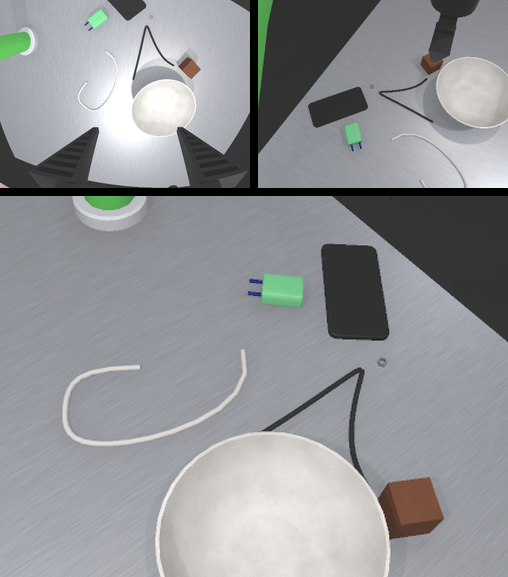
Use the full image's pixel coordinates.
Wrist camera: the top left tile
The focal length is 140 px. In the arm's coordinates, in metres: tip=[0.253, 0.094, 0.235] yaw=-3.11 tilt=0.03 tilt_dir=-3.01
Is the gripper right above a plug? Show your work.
Plug: pixel (97, 19)
Going straight down, the gripper lands at: (134, 61)
Error right in the picture ~ -0.094 m
Error up in the picture ~ 0.122 m
Picture right, in the arm's axes = (cos(yaw), sin(yaw)) = (cos(-3.11), sin(-3.11)) = (-1.000, -0.032)
Picture up, in the arm's axes = (-sin(yaw), cos(yaw)) = (0.032, -1.000)
Move = error right * picture right + error up * picture up = -0.094 * (-1.000, -0.032) + 0.122 * (0.032, -1.000) = (0.098, -0.119) m
Target = tip + move = (0.253, 0.094) + (0.098, -0.119) = (0.351, -0.025) m
Distance to move = sqrt(0.098**2 + (-0.119)**2) = 0.154 m
Lined up (within 0.02 m)? 0.154 >= 0.02, so no
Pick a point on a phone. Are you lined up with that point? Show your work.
Phone: pixel (126, 4)
Going straight down, the gripper lands at: (134, 61)
Error right in the picture ~ -0.020 m
Error up in the picture ~ 0.159 m
Picture right, in the arm's axes = (cos(yaw), sin(yaw)) = (cos(-3.11), sin(-3.11)) = (-1.000, -0.032)
Picture up, in the arm's axes = (-sin(yaw), cos(yaw)) = (0.032, -1.000)
Move = error right * picture right + error up * picture up = -0.020 * (-1.000, -0.032) + 0.159 * (0.032, -1.000) = (0.025, -0.158) m
Target = tip + move = (0.253, 0.094) + (0.025, -0.158) = (0.278, -0.064) m
Distance to move = sqrt(0.025**2 + (-0.158)**2) = 0.160 m
Lined up (within 0.02 m)? 0.160 >= 0.02, so no
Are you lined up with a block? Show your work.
Block: pixel (189, 67)
Going straight down, the gripper lands at: (134, 61)
Error right in the picture ~ 0.147 m
Error up in the picture ~ -0.006 m
Picture right, in the arm's axes = (cos(yaw), sin(yaw)) = (cos(-3.11), sin(-3.11)) = (-1.000, -0.032)
Picture up, in the arm's axes = (-sin(yaw), cos(yaw)) = (0.032, -1.000)
Move = error right * picture right + error up * picture up = 0.147 * (-1.000, -0.032) + (-0.006) * (0.032, -1.000) = (-0.147, 0.001) m
Target = tip + move = (0.253, 0.094) + (-0.147, 0.001) = (0.106, 0.095) m
Distance to move = sqrt((-0.147)**2 + 0.001**2) = 0.147 m
Lined up (within 0.02 m)? 0.147 >= 0.02, so no
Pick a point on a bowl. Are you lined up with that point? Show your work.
Bowl: pixel (163, 108)
Going straight down, the gripper lands at: (134, 61)
Error right in the picture ~ 0.090 m
Error up in the picture ~ -0.148 m
Picture right, in the arm's axes = (cos(yaw), sin(yaw)) = (cos(-3.11), sin(-3.11)) = (-1.000, -0.032)
Picture up, in the arm's axes = (-sin(yaw), cos(yaw)) = (0.032, -1.000)
Move = error right * picture right + error up * picture up = 0.090 * (-1.000, -0.032) + (-0.148) * (0.032, -1.000) = (-0.095, 0.145) m
Target = tip + move = (0.253, 0.094) + (-0.095, 0.145) = (0.158, 0.239) m
Distance to move = sqrt((-0.095)**2 + 0.145**2) = 0.173 m
Lined up (within 0.02 m)? 0.173 >= 0.02, so no
